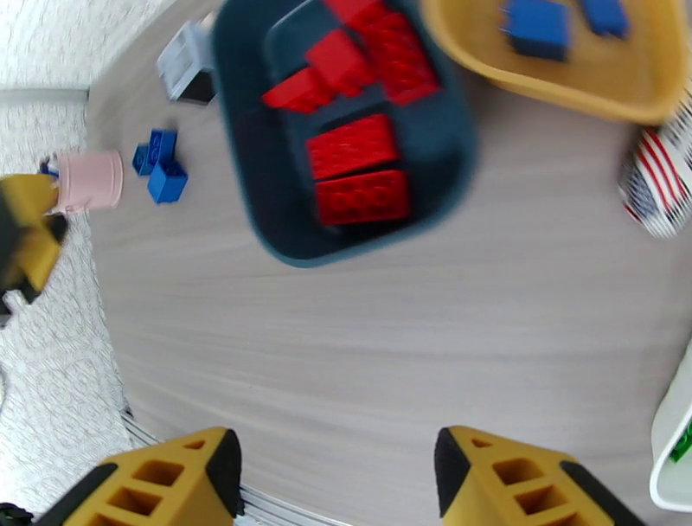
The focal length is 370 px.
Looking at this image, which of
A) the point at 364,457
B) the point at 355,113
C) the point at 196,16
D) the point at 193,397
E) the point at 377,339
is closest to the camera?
the point at 355,113

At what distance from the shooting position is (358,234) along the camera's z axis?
0.889 ft

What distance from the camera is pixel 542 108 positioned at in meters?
0.195

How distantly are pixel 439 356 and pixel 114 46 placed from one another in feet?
2.345

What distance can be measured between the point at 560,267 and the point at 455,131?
0.116 meters

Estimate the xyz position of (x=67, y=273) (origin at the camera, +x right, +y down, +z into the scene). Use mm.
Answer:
(-572, 15, 590)

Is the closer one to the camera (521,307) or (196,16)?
(521,307)

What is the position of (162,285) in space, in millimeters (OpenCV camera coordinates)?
(-241, 24, 443)

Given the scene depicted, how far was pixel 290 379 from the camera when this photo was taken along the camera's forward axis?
1.137 ft

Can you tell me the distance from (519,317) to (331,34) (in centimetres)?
24.1

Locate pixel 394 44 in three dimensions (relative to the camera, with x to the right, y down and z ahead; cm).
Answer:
(3.6, -15.3, 21.4)

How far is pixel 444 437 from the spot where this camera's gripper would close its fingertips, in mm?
25

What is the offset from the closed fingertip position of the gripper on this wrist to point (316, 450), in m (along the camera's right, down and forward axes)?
(-0.030, 0.143, 0.257)

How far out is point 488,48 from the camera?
0.654 feet

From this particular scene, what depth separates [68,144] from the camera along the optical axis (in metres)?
0.574

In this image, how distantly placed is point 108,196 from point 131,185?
0.154 feet

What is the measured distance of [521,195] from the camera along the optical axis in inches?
8.48

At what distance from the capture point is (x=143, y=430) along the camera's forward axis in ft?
1.984

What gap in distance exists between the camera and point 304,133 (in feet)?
0.941

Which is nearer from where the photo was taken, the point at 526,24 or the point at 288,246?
the point at 526,24

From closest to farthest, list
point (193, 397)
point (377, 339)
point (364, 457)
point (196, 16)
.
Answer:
point (377, 339), point (364, 457), point (196, 16), point (193, 397)

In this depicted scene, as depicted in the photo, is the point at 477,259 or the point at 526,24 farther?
the point at 477,259

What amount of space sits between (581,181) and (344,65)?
177mm

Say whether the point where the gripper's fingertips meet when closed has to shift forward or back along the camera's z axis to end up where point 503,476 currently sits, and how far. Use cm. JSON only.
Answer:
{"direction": "back", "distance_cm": 2.0}

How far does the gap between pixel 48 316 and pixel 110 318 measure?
164mm

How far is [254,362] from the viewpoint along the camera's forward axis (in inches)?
14.55

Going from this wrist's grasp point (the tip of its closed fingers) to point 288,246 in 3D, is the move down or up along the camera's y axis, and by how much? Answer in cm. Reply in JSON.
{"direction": "up", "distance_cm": 6.3}
